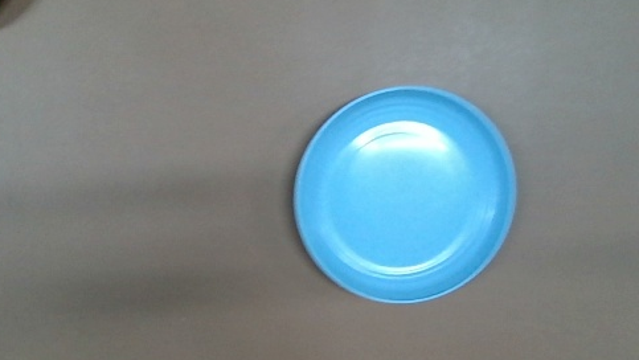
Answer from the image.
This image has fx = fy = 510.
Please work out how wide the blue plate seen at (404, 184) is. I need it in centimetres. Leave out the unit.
20.0
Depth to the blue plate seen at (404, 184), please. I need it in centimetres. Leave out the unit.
47.6
